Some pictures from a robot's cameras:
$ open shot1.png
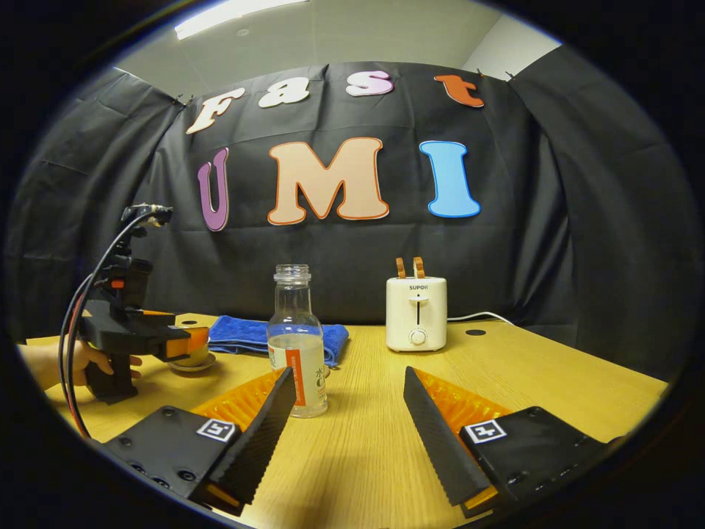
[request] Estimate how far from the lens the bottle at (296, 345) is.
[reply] 22.0 cm.
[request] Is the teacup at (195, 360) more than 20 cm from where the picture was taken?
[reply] Yes.
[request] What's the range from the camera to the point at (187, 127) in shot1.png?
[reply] 78.3 cm.
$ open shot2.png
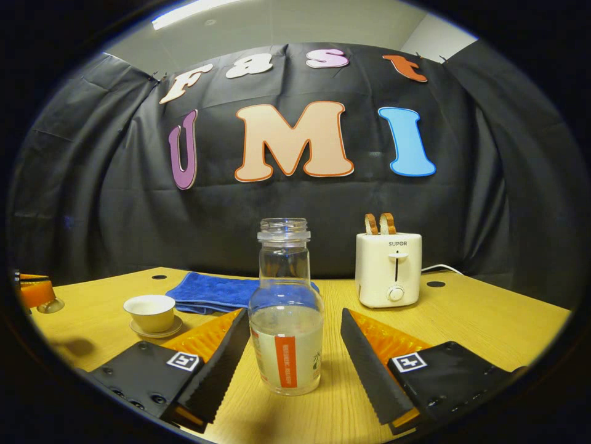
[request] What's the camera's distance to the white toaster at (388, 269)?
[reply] 33.6 cm.
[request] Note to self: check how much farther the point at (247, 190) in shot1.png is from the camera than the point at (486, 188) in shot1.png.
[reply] 9.7 cm.
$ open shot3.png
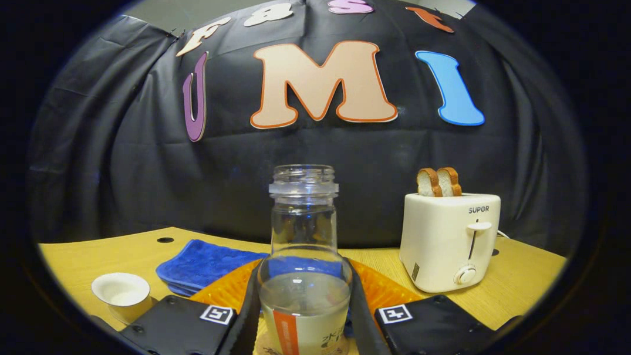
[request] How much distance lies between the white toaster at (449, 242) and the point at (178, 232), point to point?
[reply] 76.3 cm.
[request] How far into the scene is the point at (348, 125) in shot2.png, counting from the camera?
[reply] 56.2 cm.
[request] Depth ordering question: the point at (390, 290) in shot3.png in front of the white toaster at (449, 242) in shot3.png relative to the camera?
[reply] Yes.
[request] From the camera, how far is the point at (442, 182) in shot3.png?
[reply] 29.5 cm.
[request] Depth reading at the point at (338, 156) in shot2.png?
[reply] 56.4 cm.
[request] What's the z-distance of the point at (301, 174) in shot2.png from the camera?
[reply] 58.3 cm.
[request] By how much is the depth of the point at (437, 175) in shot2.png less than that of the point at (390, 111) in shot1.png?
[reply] 17.2 cm.
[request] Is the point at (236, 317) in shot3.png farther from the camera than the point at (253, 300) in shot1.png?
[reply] No.
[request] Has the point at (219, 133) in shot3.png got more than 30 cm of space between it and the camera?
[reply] Yes.
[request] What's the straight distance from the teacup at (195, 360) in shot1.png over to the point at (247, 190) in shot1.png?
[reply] 64.3 cm.
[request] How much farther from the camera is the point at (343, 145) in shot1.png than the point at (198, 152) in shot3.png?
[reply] 17.0 cm.
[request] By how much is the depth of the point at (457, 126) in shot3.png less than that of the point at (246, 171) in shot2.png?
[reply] 22.4 cm.
